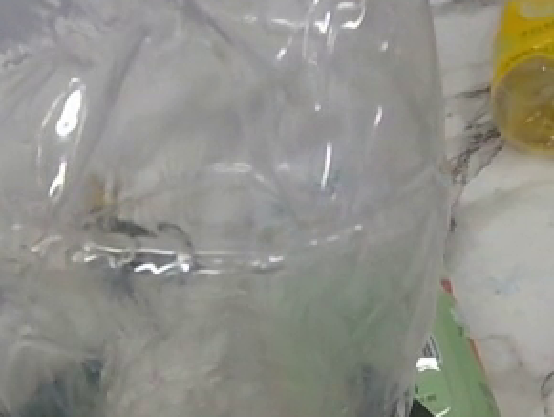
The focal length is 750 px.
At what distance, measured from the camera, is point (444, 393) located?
262mm

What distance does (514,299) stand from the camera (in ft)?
1.225

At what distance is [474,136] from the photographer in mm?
458

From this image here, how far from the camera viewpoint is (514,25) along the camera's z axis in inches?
17.28

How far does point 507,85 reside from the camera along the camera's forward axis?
41.5 cm

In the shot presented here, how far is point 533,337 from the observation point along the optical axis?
357 mm

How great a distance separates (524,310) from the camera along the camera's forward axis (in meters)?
0.368

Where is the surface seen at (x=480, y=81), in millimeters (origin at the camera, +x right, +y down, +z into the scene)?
(130, -80, 490)

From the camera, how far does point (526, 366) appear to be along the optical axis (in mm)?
347

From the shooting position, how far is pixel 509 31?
0.437m

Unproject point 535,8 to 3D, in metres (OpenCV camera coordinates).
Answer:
(0.148, -0.113, 0.443)
